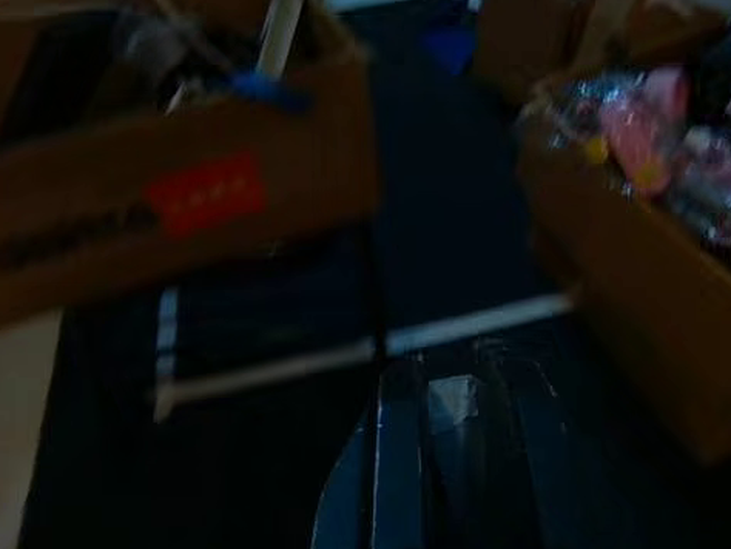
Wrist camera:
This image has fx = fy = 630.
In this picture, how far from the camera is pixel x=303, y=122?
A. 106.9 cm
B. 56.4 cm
B.
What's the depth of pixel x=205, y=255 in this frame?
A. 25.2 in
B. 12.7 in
A.
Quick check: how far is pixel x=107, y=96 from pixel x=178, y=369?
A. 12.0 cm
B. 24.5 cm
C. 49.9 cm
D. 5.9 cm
C.
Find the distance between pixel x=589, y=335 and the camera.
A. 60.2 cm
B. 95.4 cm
B.
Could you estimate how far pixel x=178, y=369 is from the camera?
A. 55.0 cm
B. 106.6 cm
B.
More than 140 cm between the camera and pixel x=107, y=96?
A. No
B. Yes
A.
